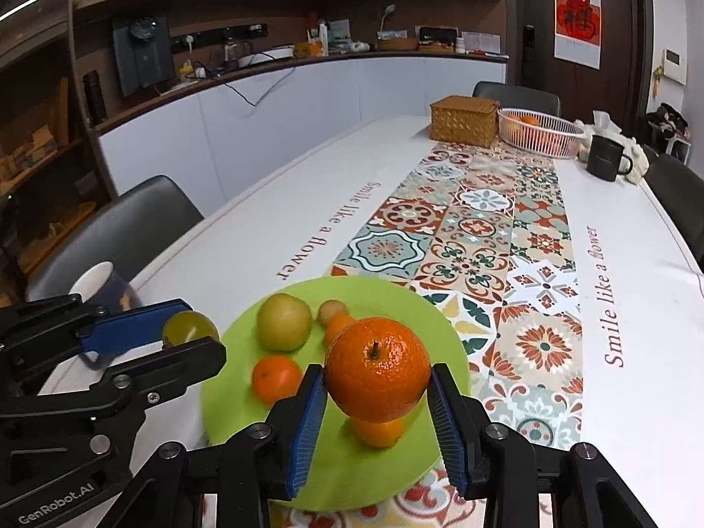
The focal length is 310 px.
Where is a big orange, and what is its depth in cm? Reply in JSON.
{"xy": [378, 375], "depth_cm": 10.2}
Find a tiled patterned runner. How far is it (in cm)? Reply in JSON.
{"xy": [479, 239], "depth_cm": 38.3}
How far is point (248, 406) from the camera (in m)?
0.22
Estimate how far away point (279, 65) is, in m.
1.03
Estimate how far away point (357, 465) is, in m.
0.18
